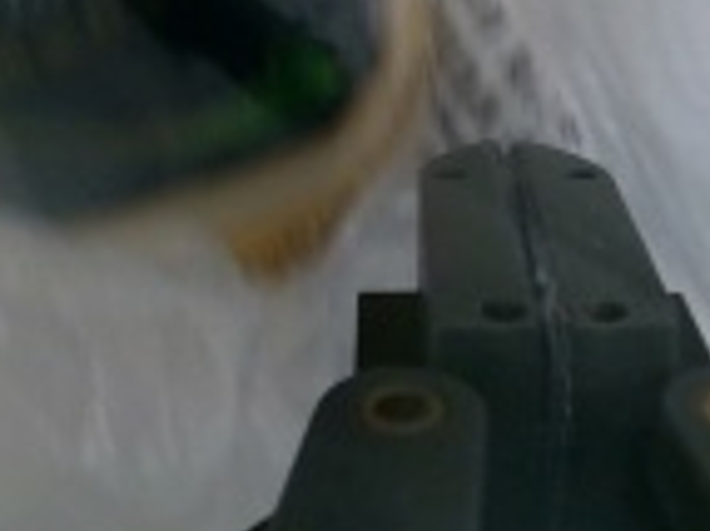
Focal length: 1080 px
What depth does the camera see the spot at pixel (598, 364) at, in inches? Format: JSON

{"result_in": 3.3}

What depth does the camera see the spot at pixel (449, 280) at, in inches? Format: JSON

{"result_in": 3.5}

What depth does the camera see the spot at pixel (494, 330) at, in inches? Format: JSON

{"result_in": 3.3}

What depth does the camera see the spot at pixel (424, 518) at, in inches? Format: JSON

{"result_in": 2.5}

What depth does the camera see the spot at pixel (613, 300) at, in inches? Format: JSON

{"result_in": 3.4}

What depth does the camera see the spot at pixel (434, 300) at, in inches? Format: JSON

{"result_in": 3.4}

